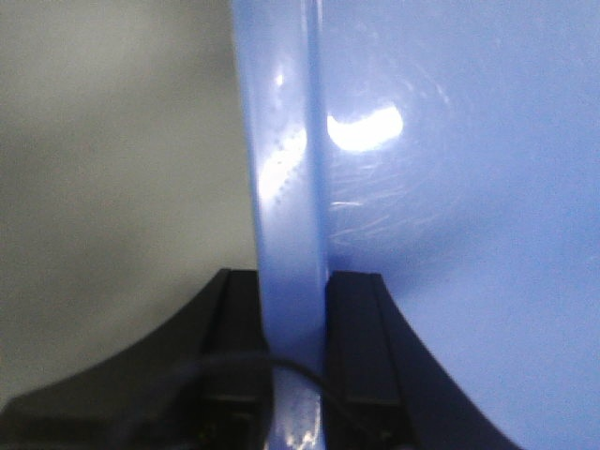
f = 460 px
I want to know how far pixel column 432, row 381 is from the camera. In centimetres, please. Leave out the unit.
7.4

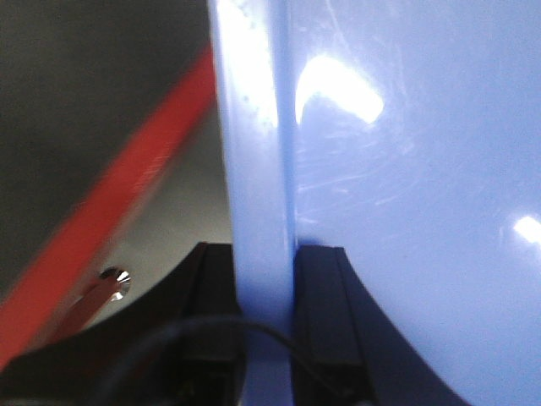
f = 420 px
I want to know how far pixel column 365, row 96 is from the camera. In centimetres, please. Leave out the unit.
12.2

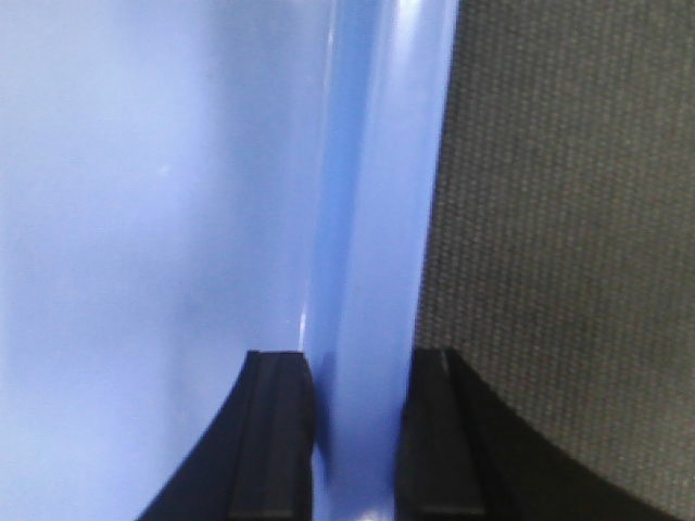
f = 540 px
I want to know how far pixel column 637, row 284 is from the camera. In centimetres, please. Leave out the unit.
14.4

